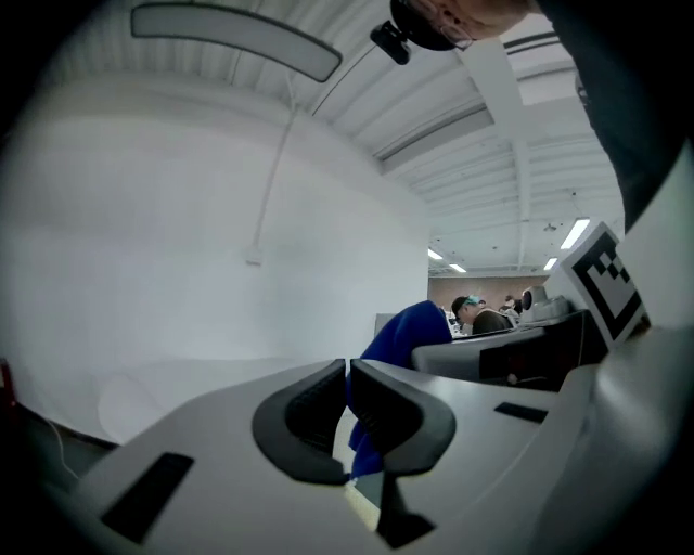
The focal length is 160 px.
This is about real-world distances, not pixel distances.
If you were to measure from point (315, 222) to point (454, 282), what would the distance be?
5.271 m

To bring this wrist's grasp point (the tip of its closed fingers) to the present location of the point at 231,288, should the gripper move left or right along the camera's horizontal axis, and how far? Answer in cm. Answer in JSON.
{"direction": "left", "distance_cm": 58.4}

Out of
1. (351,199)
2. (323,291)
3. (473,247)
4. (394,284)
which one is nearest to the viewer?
(323,291)

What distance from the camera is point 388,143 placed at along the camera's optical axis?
1195mm

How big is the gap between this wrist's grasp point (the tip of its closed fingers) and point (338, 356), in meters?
1.084

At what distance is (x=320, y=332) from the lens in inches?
39.81

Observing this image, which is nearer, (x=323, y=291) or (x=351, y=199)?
(x=323, y=291)

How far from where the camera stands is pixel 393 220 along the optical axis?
1448 mm

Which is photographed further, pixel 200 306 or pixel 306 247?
pixel 306 247

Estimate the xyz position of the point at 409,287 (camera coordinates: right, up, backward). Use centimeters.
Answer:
(63.3, -7.3, -156.3)

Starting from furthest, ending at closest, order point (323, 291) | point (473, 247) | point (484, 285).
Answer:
1. point (484, 285)
2. point (473, 247)
3. point (323, 291)

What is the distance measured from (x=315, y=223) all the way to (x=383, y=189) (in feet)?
2.705

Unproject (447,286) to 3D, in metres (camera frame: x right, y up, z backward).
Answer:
(3.310, -0.203, -4.837)

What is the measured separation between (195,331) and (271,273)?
49.5cm

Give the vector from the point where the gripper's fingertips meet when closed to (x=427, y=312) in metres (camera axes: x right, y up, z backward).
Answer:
(0.057, 0.028, -0.010)

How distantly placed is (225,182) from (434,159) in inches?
67.82

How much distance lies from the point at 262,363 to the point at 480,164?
94.04 inches

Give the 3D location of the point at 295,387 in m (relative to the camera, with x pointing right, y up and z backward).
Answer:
(-0.025, -0.053, -0.071)

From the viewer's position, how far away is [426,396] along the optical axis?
2.37 inches

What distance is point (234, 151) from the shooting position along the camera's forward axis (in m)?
0.694

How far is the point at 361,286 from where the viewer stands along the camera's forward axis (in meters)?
1.211

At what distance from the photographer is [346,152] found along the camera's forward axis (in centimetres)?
114.5

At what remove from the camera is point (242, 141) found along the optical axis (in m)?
0.709

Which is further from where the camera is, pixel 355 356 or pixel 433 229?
pixel 433 229

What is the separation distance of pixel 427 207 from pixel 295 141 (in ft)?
5.590

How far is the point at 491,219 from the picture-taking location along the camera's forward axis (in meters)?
1.917

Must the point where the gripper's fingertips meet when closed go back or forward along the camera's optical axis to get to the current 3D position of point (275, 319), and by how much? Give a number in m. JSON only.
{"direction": "forward", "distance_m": 0.750}
